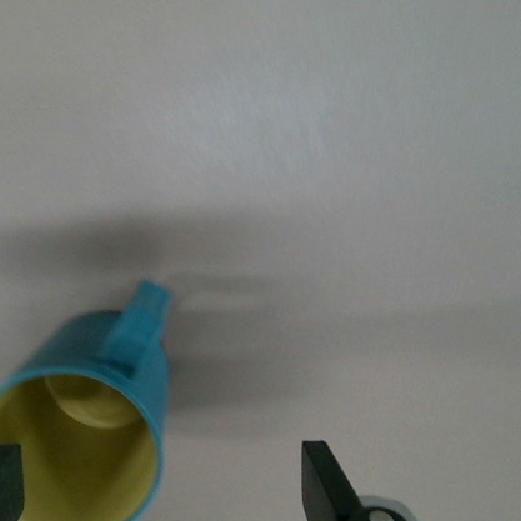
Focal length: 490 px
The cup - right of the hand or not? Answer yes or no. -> No
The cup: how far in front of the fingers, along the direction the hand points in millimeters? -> 124
